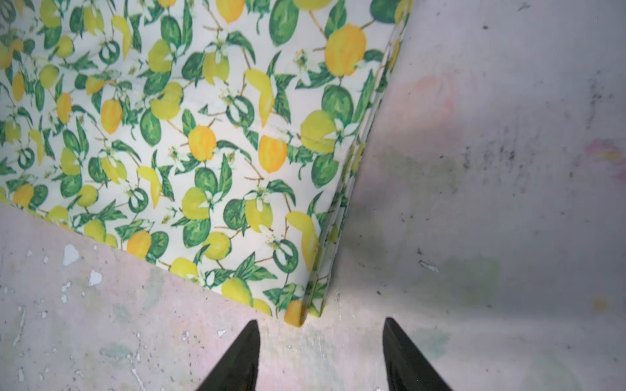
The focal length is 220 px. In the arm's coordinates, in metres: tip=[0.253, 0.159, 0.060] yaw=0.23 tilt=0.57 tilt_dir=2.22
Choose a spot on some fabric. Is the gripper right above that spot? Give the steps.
Fabric: pixel (187, 117)
Where the gripper would land: (336, 287)
Offset right in the image ~ -0.095 m
Offset up in the image ~ 0.106 m
Image right, in the arm's axes = (cos(yaw), sin(yaw)) = (cos(0.23), sin(0.23)) = (0.974, 0.228)
Image up, in the arm's axes = (-sin(yaw), cos(yaw)) = (-0.228, 0.974)
Move = offset right * image right + offset up * image up = -0.095 * (0.974, 0.228) + 0.106 * (-0.228, 0.974) = (-0.117, 0.082) m
New position = tip + move = (0.253, 0.159) + (-0.117, 0.082) = (0.136, 0.241) m
Distance to move = sqrt((-0.117)**2 + 0.082**2) = 0.143 m
Lined up (within 0.02 m)? 0.143 >= 0.02, so no
